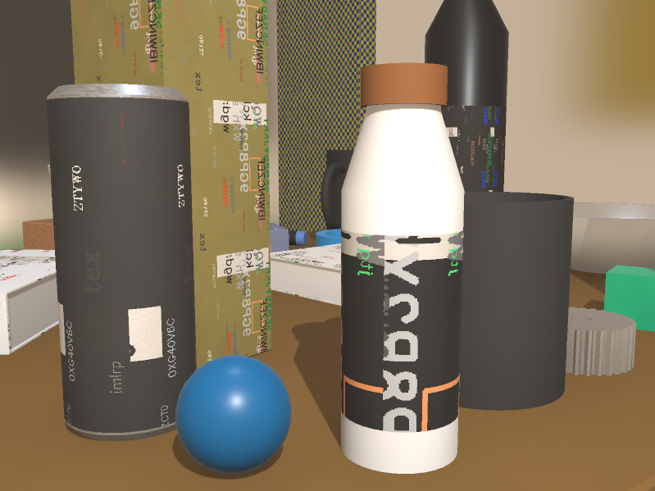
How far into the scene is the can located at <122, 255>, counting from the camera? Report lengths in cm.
Looks like 25.0 centimeters.
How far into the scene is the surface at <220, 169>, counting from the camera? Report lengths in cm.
Looks like 34.0 centimeters.
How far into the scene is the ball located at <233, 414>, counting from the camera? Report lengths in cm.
Looks like 21.9 centimeters.
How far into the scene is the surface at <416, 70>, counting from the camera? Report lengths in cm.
Looks like 22.4 centimeters.
